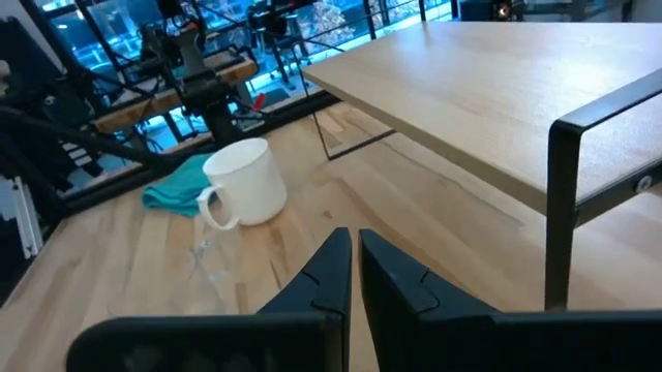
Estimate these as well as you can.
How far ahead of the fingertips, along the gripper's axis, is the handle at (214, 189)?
approx. 27.0cm

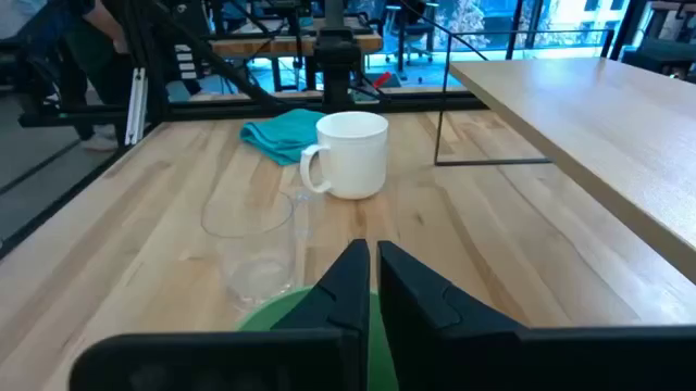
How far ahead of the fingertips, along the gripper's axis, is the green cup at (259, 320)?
approx. 2.4cm

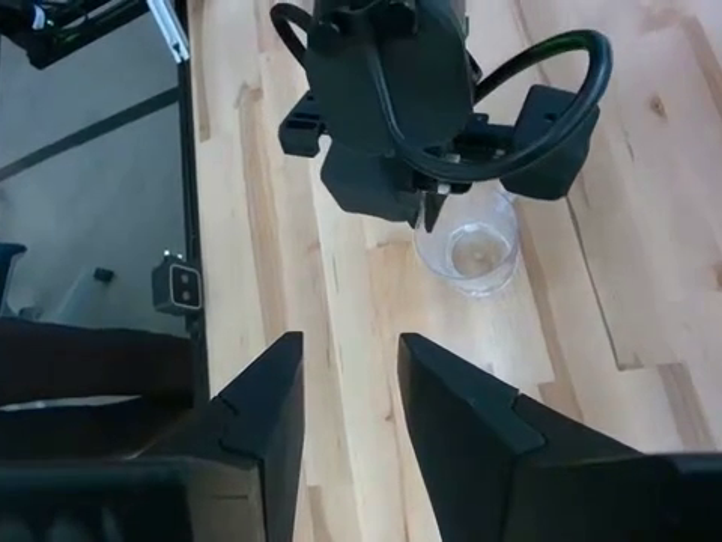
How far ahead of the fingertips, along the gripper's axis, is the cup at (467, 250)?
approx. 31.3cm

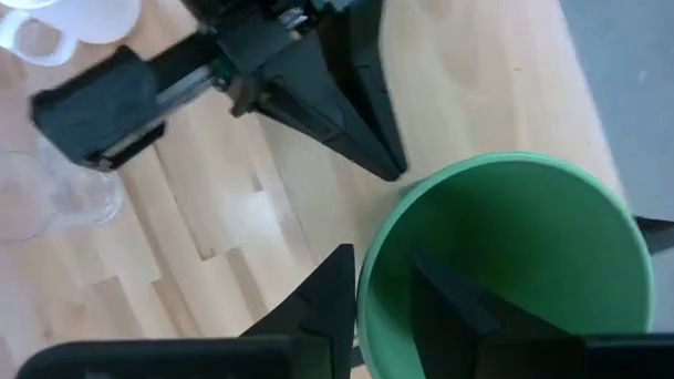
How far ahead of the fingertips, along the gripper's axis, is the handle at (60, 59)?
approx. 28.4cm

